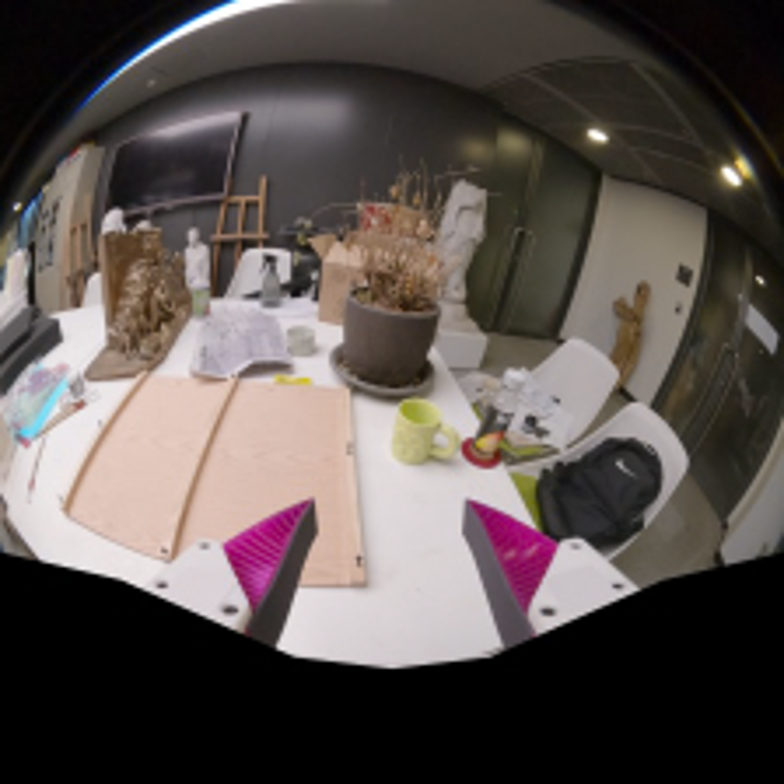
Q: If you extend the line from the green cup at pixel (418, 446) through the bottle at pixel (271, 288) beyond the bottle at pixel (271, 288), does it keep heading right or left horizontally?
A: left
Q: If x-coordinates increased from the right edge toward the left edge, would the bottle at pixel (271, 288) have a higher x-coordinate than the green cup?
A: yes
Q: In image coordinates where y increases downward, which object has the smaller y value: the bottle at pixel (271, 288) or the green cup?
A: the bottle
